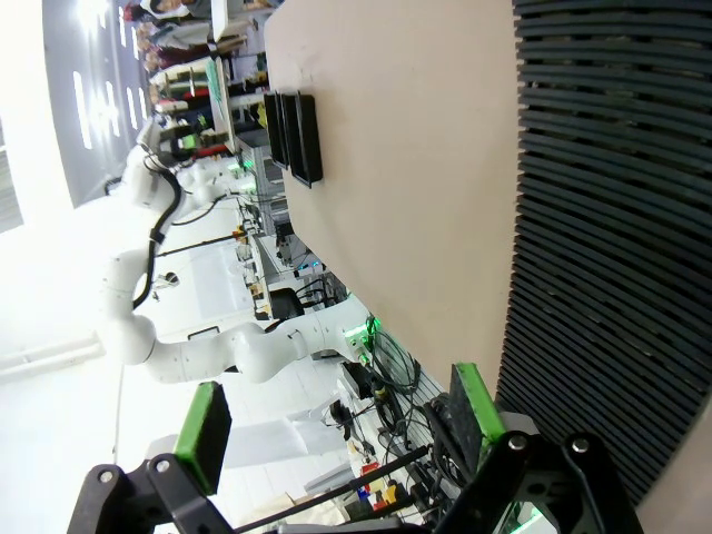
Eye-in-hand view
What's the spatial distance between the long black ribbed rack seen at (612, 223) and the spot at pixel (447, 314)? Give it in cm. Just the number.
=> 26.9
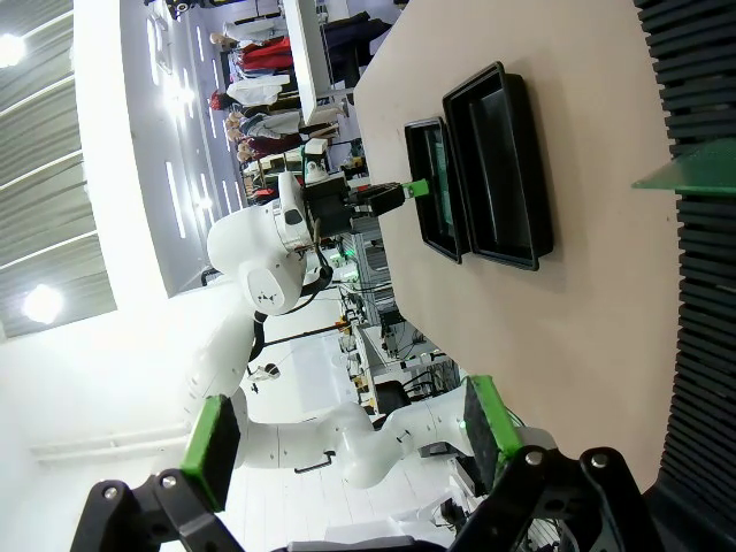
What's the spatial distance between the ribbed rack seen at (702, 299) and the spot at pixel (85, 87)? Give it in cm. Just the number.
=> 472.0
